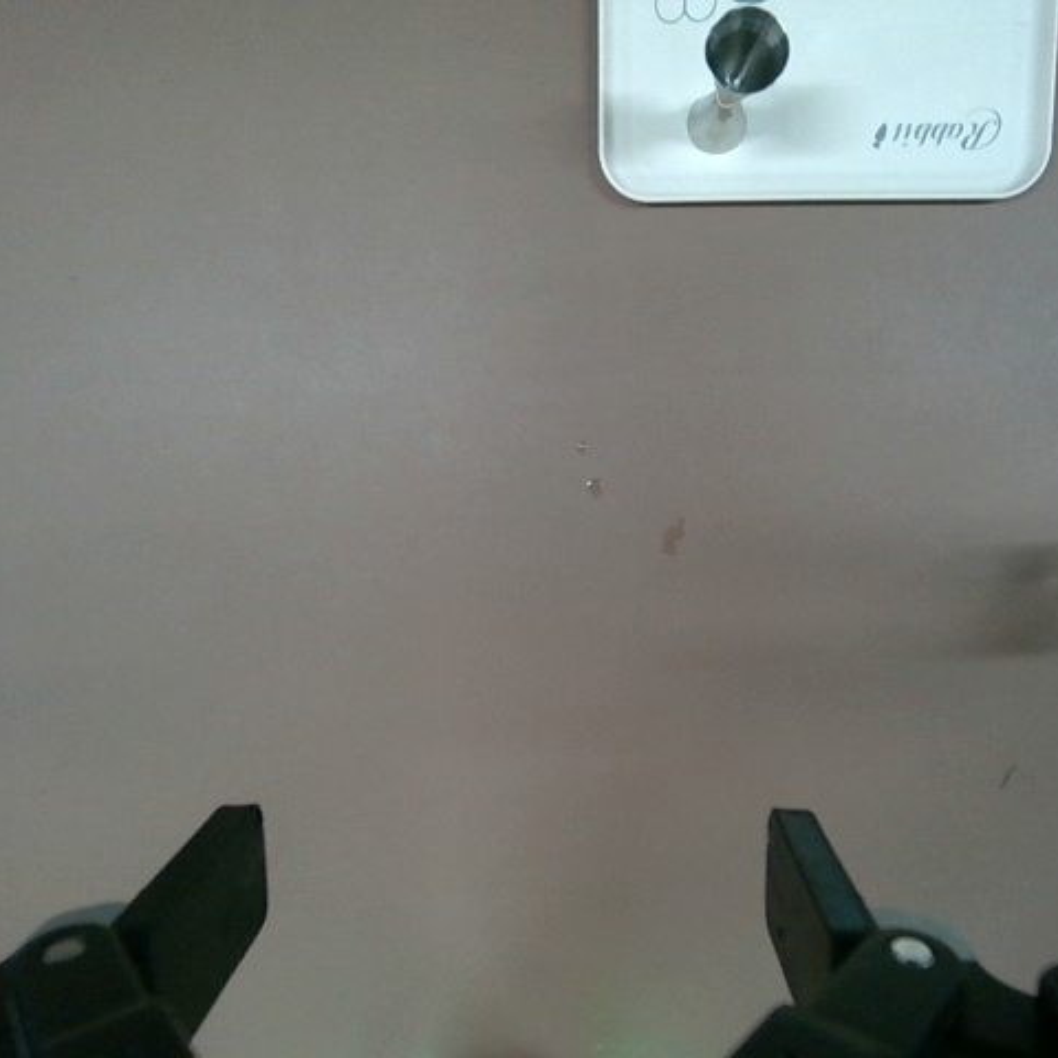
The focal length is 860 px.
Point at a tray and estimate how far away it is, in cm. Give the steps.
Location: (915, 166)
Edges: (598, 102), (1054, 102)
Span in pixels = 1054 - 598 = 456 px
Actual span ~ 31.3 cm
Distance from the camera = focal length * actual span / span in pixels = 860 * 31.3 / 456 = 59.0 cm
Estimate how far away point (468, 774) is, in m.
0.65
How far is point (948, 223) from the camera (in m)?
0.59
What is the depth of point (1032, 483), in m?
0.62
